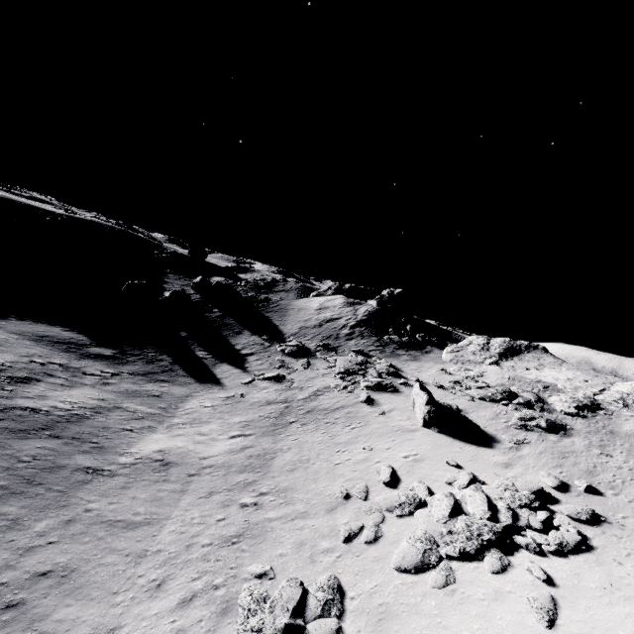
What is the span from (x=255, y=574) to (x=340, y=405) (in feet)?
42.3

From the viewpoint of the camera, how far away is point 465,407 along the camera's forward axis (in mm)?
20703

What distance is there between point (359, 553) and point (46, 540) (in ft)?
33.2

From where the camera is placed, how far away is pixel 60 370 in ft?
67.1

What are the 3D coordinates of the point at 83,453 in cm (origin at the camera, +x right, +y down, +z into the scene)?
(-1046, 611, 1422)

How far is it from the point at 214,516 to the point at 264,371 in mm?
15072

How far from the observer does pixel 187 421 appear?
766 inches

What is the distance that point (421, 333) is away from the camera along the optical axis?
35625mm

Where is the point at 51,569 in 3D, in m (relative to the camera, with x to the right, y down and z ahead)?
(-7.68, 7.28, 9.15)

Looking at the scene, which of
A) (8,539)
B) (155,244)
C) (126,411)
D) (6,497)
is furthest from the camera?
(155,244)

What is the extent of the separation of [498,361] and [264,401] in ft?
69.8

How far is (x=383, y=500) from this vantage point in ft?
43.4

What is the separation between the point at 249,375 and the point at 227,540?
15.6 meters

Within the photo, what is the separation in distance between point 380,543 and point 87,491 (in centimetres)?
1129

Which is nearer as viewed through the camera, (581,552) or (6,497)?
(581,552)

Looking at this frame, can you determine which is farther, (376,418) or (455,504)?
(376,418)

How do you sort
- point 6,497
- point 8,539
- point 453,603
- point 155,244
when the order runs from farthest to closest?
point 155,244 > point 6,497 > point 8,539 > point 453,603

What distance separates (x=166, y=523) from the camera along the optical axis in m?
11.8

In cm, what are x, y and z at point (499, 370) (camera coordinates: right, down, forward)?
(1559, 460, 2703)

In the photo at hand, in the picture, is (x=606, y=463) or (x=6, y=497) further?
(x=606, y=463)

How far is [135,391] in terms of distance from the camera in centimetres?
2103

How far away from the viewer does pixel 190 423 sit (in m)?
19.2

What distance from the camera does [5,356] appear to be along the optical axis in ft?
64.3
